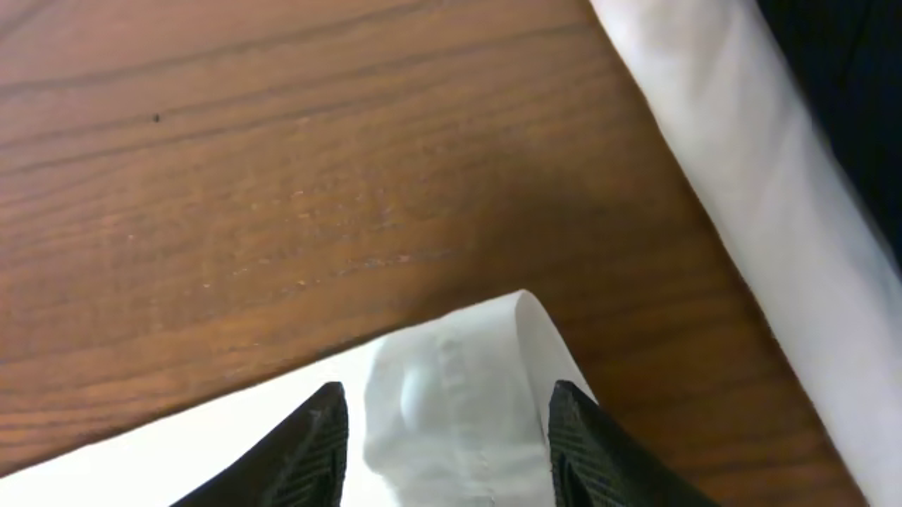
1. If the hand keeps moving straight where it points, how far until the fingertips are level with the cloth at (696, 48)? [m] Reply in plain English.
The axial distance from the jaws to the cloth at (696, 48) is 0.044m.
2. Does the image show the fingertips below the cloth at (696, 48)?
Yes.
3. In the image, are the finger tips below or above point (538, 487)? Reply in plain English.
In the image, the finger tips are above point (538, 487).
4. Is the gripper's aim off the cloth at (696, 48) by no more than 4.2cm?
No.
